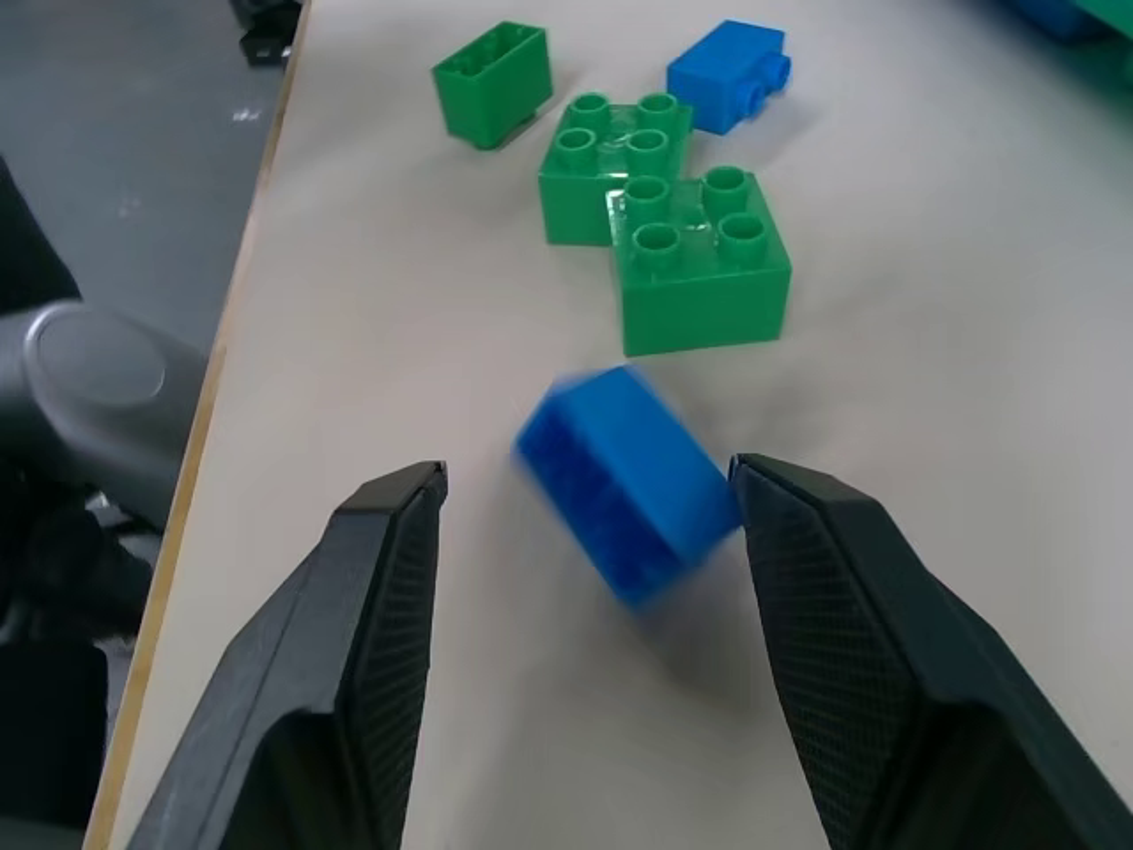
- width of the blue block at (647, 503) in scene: 2.5 centimeters
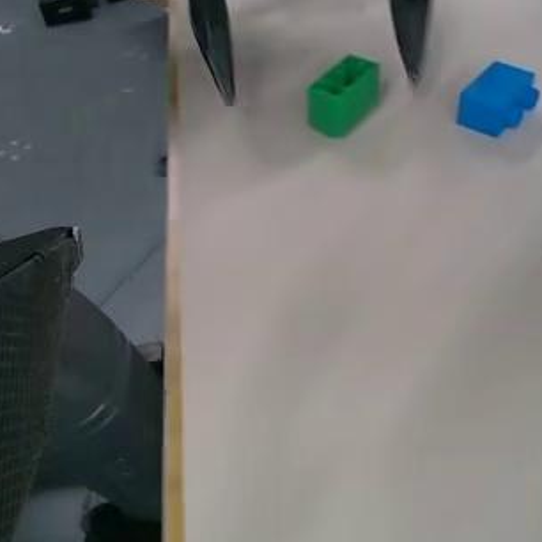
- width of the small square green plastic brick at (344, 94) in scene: 2.5 centimeters
